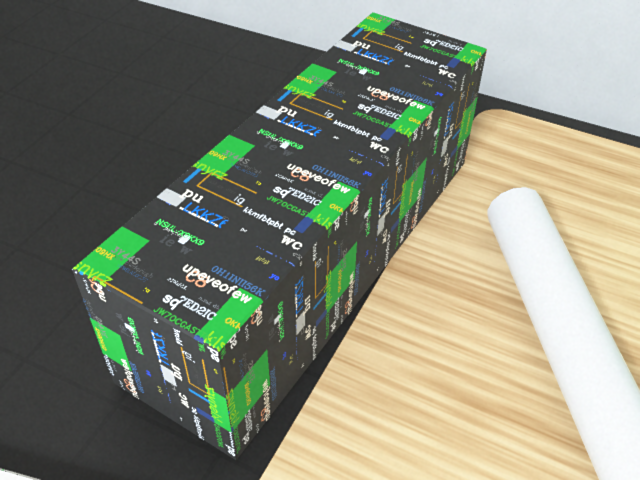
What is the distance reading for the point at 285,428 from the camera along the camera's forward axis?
0.26 metres

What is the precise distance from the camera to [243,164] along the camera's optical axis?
0.26 metres

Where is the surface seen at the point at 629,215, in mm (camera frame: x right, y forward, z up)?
(147, 342, 12)

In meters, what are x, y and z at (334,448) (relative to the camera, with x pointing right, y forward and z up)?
(0.005, 0.258, -0.075)

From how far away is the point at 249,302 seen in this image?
217mm

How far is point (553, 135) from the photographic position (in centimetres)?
38.4

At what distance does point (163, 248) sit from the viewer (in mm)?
233

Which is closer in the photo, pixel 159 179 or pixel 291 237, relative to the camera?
pixel 291 237

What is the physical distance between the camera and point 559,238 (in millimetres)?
299

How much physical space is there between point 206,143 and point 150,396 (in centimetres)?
15.8

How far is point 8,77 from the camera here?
418 millimetres

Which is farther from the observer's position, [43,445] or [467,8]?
[467,8]

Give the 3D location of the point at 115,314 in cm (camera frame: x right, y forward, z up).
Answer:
(-6.6, 23.1, -2.4)

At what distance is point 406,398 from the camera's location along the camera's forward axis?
10.72 inches

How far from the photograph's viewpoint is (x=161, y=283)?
0.22 metres

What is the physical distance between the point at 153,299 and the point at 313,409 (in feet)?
0.27

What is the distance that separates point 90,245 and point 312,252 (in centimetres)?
13.5

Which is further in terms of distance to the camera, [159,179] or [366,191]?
[159,179]

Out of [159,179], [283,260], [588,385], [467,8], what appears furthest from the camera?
[467,8]

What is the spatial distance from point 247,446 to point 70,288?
0.359ft

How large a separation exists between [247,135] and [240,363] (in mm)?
93

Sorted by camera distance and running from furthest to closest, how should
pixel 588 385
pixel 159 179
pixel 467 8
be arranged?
pixel 467 8
pixel 159 179
pixel 588 385

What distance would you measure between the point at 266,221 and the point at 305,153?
3.8cm
